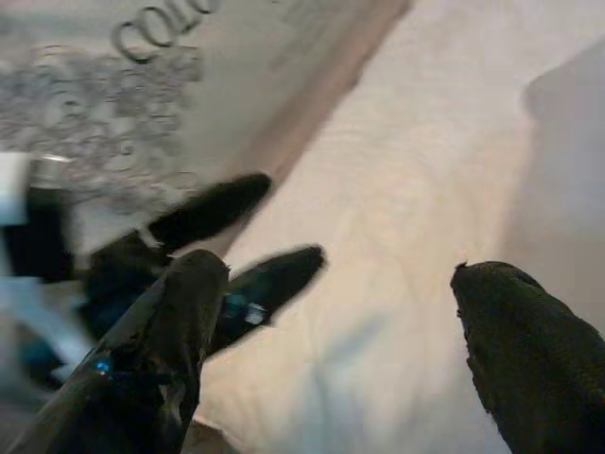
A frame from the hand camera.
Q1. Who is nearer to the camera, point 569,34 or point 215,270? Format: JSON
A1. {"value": "point 215,270"}

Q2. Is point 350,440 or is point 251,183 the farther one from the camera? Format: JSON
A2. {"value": "point 350,440"}

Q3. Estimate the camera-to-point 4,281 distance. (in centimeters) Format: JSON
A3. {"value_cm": 14.1}

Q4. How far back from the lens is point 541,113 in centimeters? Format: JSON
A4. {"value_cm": 39.0}

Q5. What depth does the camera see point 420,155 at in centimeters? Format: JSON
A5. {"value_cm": 44.1}

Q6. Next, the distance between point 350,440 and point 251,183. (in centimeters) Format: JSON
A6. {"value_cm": 22.1}

